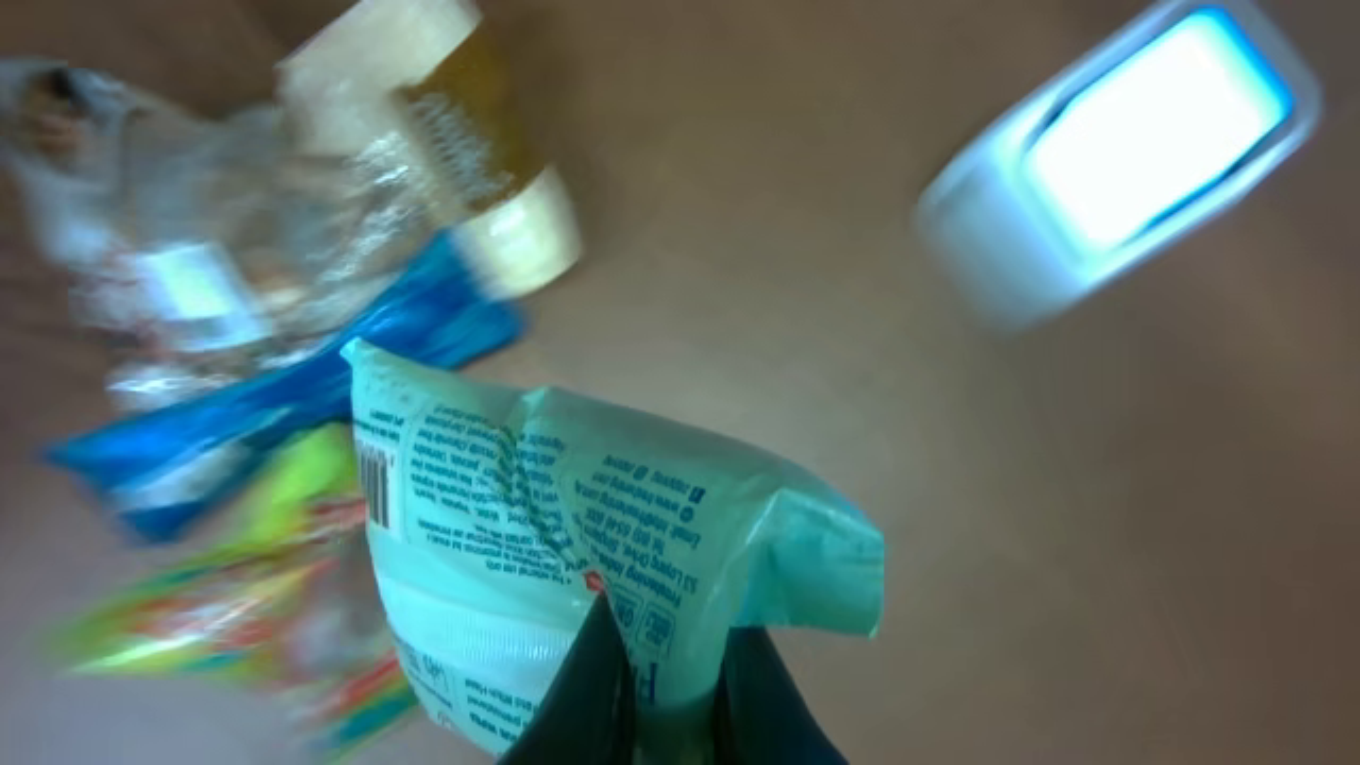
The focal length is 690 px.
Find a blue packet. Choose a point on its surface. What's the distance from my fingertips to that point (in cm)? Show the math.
Where the fingertips would meet: pixel (672, 632), depth ≈ 9.5 cm
Blue packet: pixel (162, 464), depth ≈ 29.1 cm
Ahead = object depth - fingertip depth = 29.1 - 9.5 = 19.6 cm
Right of the fingertips ≈ -21.7 cm
Down from the fingertips ≈ 0.1 cm
Total distance = √(ahead² + right² + down²) = √(19.6² + (-21.7)² + 0.1²) = 29.2 cm
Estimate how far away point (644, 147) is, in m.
0.374
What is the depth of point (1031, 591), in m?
0.354
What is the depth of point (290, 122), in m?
0.294
